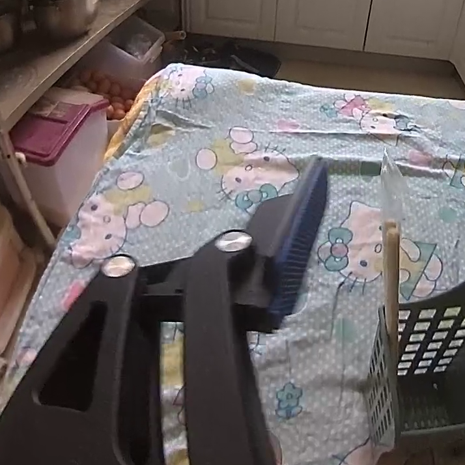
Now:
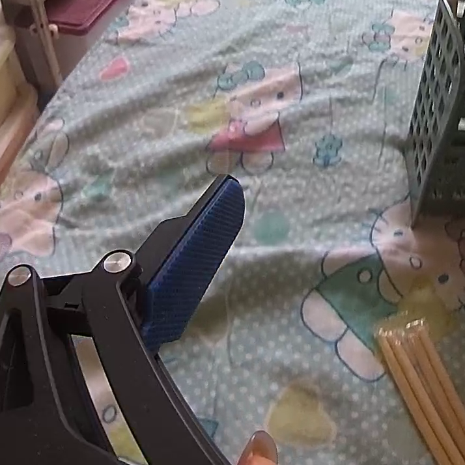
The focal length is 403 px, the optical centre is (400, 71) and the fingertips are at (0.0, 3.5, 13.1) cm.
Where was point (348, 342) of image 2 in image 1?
out of view
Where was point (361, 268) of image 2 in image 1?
out of view
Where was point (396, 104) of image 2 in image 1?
[355, 340]
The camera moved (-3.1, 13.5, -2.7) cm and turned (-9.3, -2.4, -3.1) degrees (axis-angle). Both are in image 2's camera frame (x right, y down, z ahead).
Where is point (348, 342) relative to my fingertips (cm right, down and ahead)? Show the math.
Match in image 1: out of view, so can't triangulate
Depth by eye ≈ 16.7 cm
Right of the camera ≈ -2.6 cm
Down from the camera ≈ 13.5 cm
From the fingertips = (right, down, depth) - fingertips = (-2.6, 13.5, 16.7) - (0.0, 3.5, 13.1) = (-2.6, 10.0, 3.6) cm
Between the fingers? no
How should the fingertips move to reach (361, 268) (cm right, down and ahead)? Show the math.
Match in image 1: out of view, so can't triangulate
Depth by eye ≈ 19.7 cm
Right of the camera ≈ -2.1 cm
Down from the camera ≈ 10.6 cm
From the fingertips = (right, down, depth) - fingertips = (-2.1, 10.6, 19.7) - (0.0, 3.5, 13.1) = (-2.1, 7.1, 6.6) cm
Between the fingers? no
